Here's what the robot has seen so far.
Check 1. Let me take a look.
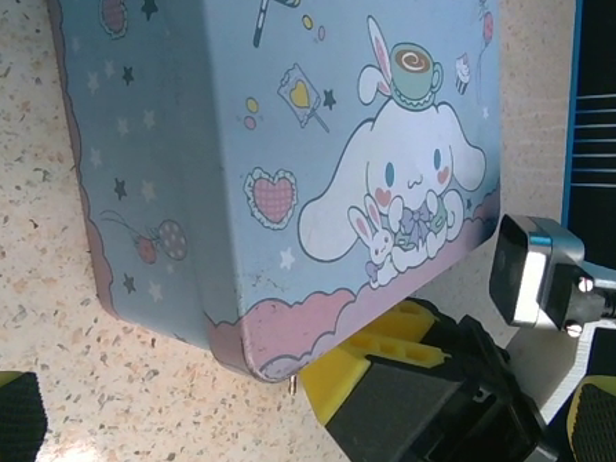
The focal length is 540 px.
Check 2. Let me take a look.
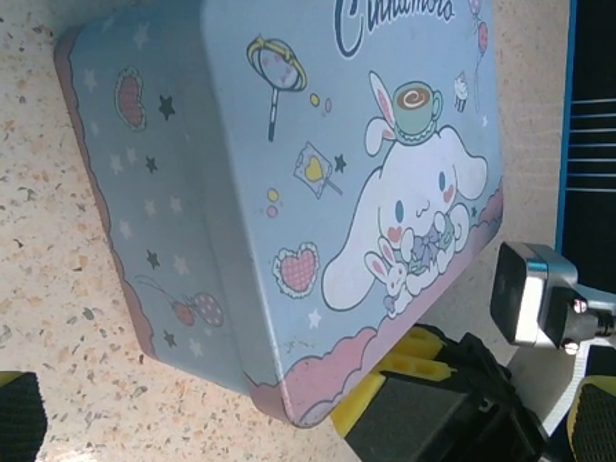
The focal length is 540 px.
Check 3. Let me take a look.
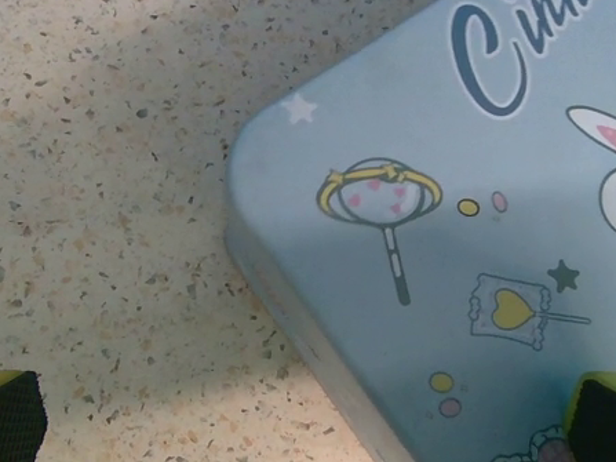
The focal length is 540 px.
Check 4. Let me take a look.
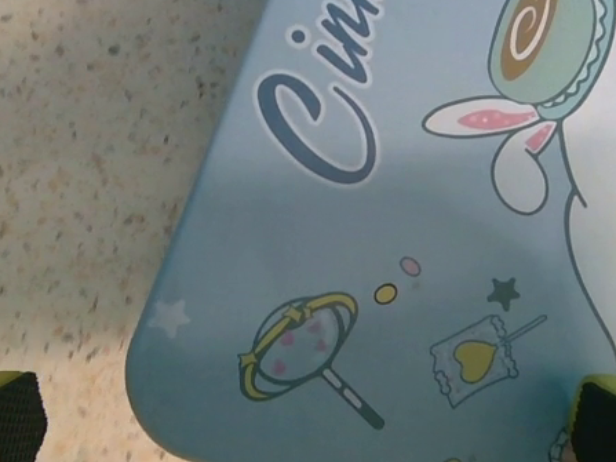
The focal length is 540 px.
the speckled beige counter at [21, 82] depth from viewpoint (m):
0.151
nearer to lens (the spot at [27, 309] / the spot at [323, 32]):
spot at [323, 32]
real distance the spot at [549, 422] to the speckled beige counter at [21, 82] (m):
0.157
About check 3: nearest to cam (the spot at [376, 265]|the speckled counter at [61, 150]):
spot at [376, 265]
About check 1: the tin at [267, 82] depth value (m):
0.136
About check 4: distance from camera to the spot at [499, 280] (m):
0.094
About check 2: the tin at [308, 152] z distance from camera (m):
0.147
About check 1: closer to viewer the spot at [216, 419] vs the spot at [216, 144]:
spot at [216, 144]
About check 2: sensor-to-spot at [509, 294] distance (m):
0.251
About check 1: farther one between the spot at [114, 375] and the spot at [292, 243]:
spot at [114, 375]
